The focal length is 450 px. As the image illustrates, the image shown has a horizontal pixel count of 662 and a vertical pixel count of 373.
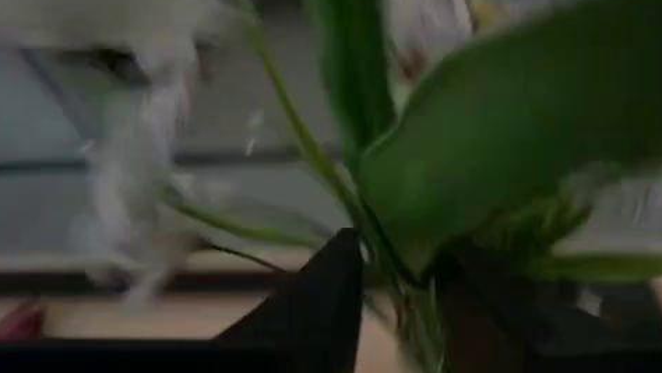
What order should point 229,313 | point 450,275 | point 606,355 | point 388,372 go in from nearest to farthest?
1. point 606,355
2. point 450,275
3. point 388,372
4. point 229,313

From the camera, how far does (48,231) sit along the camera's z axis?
1727 mm

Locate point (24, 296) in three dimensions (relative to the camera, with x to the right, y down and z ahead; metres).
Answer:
(-0.269, 0.097, 0.418)

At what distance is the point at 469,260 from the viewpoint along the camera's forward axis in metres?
0.086

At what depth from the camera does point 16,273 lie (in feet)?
1.395

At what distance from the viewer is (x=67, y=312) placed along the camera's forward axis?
40.3 cm

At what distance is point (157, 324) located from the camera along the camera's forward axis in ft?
1.255

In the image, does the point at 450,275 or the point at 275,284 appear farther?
the point at 275,284

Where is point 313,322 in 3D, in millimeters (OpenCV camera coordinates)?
(-2, 19, 64)

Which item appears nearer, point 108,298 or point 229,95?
point 108,298

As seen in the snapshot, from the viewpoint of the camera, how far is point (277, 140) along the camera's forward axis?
1895 millimetres

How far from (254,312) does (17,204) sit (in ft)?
7.063

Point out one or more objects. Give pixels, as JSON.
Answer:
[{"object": "broad leaf", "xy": [577, 111]}, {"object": "whitish blooms", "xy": [130, 180]}, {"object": "thin green stem", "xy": [394, 263]}]

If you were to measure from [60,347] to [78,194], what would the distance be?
6.709 ft

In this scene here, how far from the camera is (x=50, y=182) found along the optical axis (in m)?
1.911

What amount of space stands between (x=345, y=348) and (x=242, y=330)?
0.066 feet

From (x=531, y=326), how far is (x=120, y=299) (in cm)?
40.7

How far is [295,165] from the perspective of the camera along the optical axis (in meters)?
1.771
